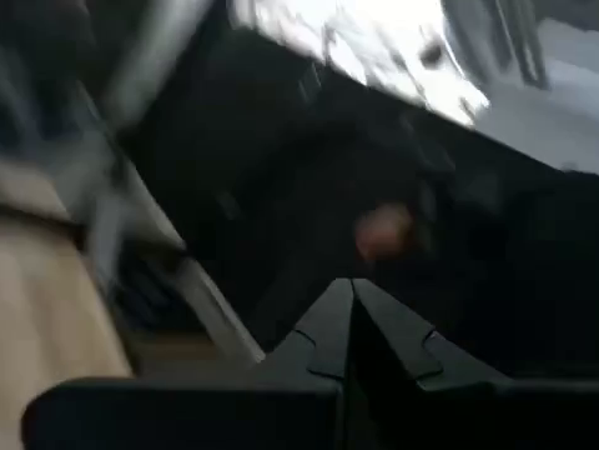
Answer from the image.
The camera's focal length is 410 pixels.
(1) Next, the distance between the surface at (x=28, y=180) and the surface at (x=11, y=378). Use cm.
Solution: About 46.3 cm.
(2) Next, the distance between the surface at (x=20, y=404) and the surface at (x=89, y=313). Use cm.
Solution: About 17.6 cm.
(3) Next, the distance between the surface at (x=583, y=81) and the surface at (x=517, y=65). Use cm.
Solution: About 37.4 cm.
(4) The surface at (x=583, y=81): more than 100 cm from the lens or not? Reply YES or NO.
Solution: YES.
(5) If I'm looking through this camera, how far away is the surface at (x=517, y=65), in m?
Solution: About 2.367 m.
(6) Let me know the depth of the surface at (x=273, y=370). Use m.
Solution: About 0.060 m.
